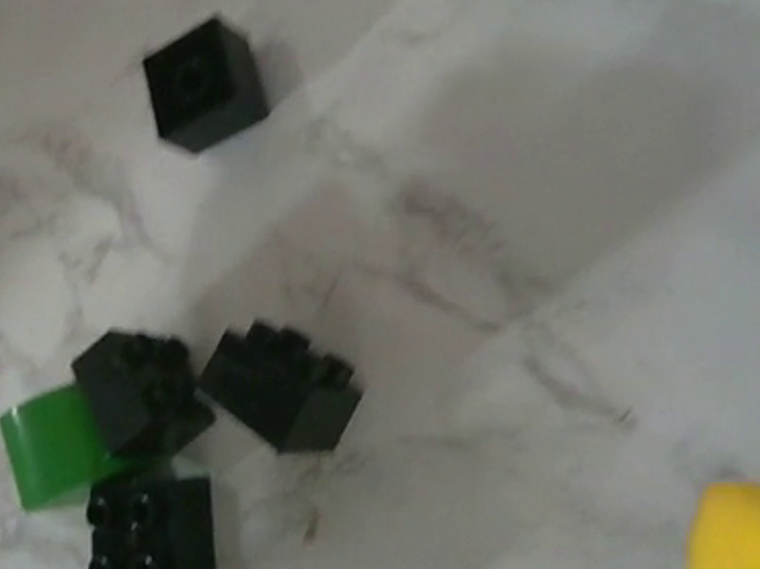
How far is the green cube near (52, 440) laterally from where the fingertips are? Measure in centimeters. left 7.3
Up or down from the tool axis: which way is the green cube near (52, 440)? down
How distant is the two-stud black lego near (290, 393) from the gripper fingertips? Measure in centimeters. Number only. 11.1
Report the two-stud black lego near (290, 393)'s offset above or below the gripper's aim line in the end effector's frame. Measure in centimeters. down 5.5
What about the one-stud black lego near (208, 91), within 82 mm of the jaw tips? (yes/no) no
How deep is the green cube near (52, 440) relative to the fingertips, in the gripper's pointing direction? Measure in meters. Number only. 0.124
